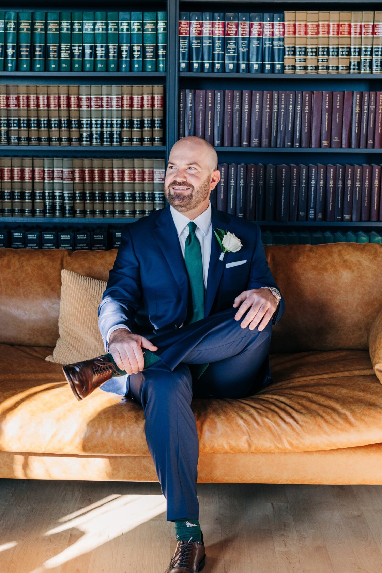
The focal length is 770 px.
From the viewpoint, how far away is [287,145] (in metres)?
3.71

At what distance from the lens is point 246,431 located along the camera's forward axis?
2241 millimetres

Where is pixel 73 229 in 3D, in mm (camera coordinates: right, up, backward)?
(-595, 287, -3871)

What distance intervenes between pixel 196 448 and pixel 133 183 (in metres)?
1.90

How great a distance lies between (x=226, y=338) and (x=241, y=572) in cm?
64

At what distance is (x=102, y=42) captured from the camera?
3635 millimetres

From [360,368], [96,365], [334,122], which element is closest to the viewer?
[96,365]

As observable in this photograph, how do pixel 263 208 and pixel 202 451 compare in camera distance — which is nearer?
pixel 202 451

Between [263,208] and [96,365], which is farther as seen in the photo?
[263,208]

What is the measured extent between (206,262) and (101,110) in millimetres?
1445

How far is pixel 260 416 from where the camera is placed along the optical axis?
2.26 m

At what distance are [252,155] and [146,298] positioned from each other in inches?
67.8

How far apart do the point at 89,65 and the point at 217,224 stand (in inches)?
57.5

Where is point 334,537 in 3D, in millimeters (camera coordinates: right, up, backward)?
(428, -748, -2371)

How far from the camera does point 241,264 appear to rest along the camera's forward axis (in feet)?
8.44

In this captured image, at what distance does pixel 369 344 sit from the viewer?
2587mm

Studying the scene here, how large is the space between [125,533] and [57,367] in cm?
61

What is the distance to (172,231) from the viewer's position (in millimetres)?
2547

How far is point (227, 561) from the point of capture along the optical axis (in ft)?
7.29

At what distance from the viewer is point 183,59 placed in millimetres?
3613

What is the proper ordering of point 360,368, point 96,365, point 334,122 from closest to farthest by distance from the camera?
point 96,365 → point 360,368 → point 334,122

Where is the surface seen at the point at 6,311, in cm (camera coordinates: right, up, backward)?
(-69, -9, -286)
